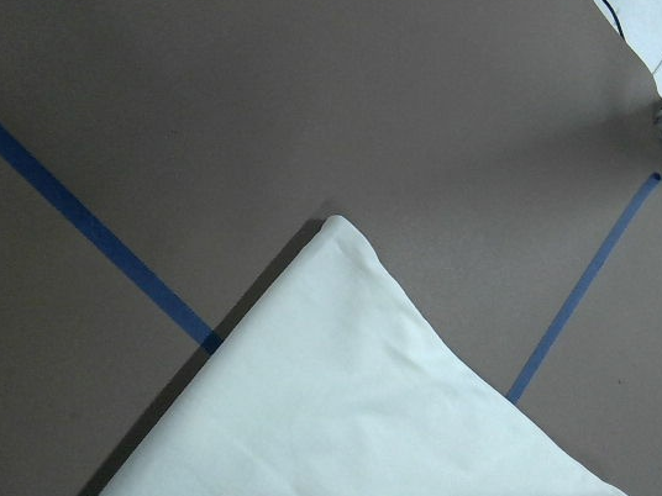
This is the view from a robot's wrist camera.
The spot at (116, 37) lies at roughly 29.4 centimeters from the camera.
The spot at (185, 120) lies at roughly 30.4 centimeters from the camera.
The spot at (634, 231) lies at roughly 44.7 centimeters from the camera.
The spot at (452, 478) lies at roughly 35.0 centimeters from the camera.
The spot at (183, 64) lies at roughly 30.7 centimeters from the camera.
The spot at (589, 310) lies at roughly 41.7 centimeters from the camera.
